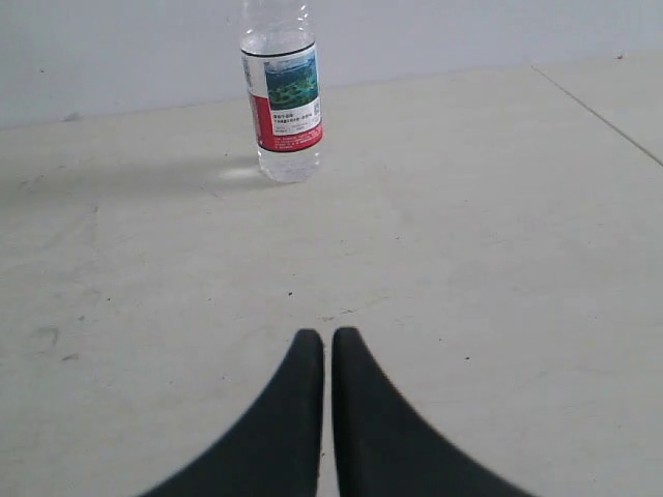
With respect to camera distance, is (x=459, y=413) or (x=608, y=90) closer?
(x=459, y=413)

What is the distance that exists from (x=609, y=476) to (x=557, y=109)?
42.5cm

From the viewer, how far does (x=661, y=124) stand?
52.7 cm

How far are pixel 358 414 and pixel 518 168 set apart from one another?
444mm

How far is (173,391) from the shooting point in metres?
0.311

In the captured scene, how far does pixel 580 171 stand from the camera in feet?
1.539

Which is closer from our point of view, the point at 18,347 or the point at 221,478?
the point at 221,478

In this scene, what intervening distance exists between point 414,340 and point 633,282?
16.1 centimetres

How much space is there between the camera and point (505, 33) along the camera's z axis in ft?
2.138

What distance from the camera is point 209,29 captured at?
59.9 centimetres

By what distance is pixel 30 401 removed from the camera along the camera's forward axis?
31.3 cm

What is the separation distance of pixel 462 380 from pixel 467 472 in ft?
0.824

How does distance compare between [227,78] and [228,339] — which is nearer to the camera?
[228,339]

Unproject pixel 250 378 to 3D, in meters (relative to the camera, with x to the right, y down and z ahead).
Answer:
(-0.049, 0.092, 0.314)

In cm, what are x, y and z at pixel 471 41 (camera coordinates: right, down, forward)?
(18.0, -23.6, 65.1)

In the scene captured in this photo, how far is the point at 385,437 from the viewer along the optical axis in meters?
0.074

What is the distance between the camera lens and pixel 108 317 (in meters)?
0.365

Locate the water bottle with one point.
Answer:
[283,93]
